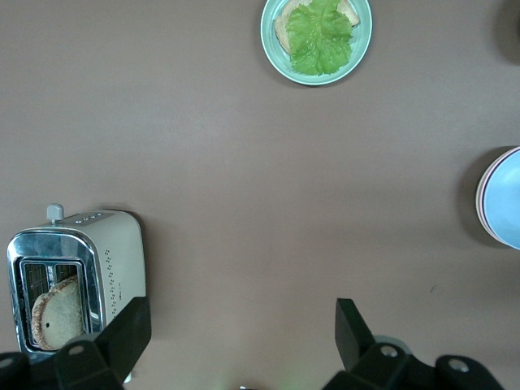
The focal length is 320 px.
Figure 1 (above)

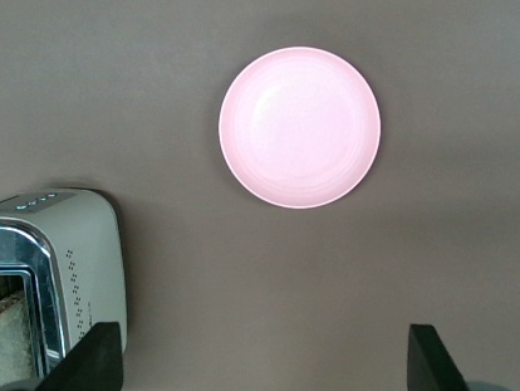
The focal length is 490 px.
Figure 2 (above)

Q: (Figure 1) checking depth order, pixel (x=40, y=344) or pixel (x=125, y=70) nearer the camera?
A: Should be pixel (x=40, y=344).
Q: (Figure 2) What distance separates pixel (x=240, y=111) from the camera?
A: It's roughly 0.611 m from the lens.
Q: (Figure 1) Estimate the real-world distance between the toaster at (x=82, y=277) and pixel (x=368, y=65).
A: Roughly 0.619 m.
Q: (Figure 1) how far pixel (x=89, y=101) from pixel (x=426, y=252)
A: 0.745 m or so.
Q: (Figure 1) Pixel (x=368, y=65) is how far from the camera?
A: Looks like 0.589 m.
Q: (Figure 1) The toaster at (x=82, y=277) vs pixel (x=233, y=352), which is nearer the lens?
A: The toaster at (x=82, y=277) is in front.
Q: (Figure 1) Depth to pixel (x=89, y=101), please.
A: I'd estimate 0.628 m.
